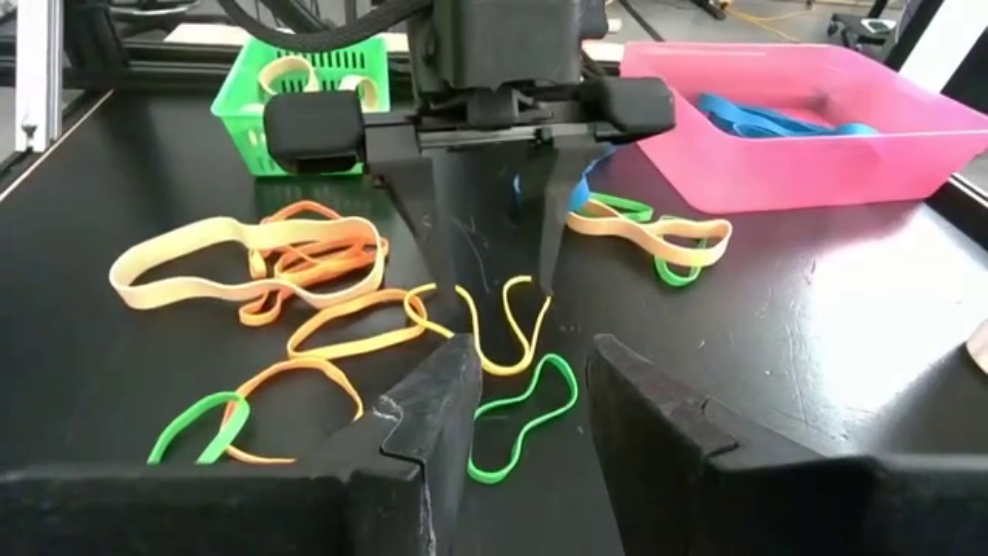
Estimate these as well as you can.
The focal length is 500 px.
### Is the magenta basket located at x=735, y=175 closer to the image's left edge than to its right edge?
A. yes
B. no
B.

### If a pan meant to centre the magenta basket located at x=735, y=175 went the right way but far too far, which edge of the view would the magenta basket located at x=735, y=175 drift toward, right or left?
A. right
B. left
B.

